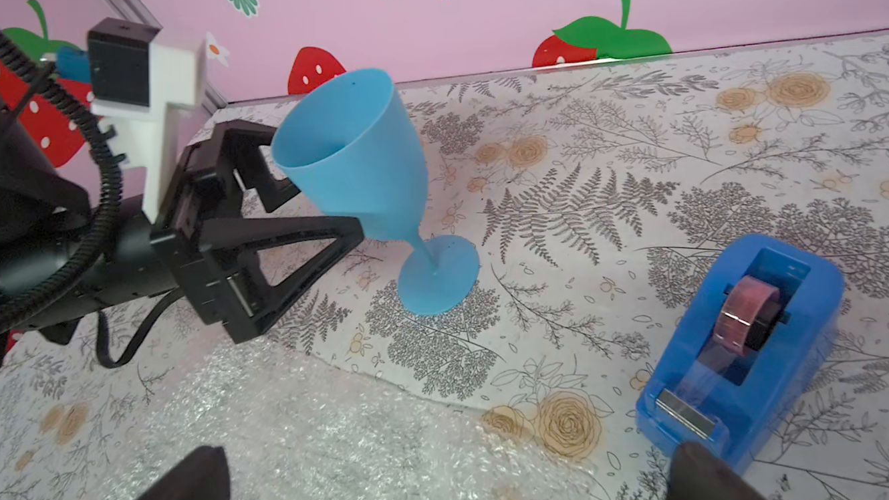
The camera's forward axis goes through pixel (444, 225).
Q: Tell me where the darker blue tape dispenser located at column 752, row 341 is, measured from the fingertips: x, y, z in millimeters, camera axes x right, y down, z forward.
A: 153, 6, 128
